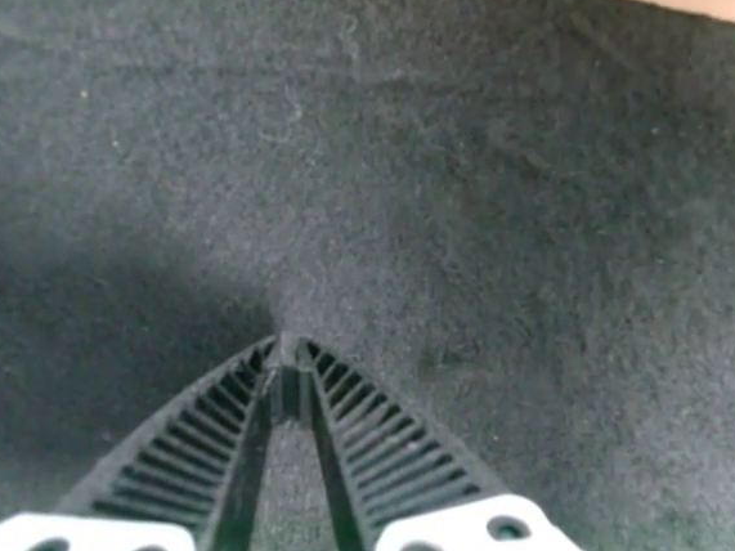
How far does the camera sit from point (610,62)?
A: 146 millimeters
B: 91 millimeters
A
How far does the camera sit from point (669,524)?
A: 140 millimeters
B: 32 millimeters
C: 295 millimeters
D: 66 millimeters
A
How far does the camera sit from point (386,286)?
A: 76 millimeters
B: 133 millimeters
B
